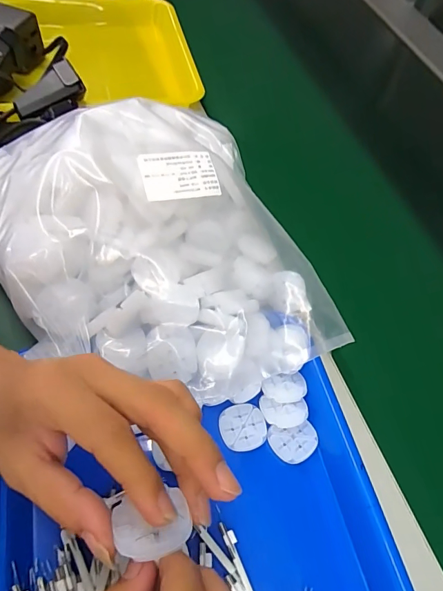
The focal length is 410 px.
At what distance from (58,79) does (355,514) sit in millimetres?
491

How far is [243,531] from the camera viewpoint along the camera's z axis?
10.37 inches

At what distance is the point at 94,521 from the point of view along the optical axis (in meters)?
0.17

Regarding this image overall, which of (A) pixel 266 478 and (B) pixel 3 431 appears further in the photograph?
(A) pixel 266 478

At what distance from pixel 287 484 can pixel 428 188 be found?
75.8 cm

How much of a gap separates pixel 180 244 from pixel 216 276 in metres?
0.04

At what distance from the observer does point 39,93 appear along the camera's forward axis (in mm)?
454

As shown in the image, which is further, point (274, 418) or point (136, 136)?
point (136, 136)

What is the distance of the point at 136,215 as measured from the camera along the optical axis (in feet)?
1.04

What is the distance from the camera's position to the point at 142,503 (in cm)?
15.8

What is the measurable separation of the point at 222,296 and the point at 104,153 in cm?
13.8

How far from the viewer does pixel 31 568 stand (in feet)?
0.77

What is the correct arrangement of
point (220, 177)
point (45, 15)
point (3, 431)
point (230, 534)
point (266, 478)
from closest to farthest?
point (3, 431) < point (230, 534) < point (266, 478) < point (220, 177) < point (45, 15)

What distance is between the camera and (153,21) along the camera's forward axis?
65.3cm

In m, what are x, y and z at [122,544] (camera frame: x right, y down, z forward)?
(-0.042, 0.108, 0.163)

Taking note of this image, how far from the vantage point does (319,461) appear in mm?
298

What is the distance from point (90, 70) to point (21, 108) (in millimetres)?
295

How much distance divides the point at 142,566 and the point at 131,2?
2.344ft

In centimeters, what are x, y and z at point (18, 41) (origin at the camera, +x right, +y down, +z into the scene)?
(-23.5, -28.9, 51.5)

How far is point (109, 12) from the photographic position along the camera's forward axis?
25.20 inches

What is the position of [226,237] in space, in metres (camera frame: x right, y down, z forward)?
(0.005, -0.046, 0.357)

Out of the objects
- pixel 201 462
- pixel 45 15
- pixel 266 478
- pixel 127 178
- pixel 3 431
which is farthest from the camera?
pixel 45 15

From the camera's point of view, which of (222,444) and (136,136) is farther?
(136,136)
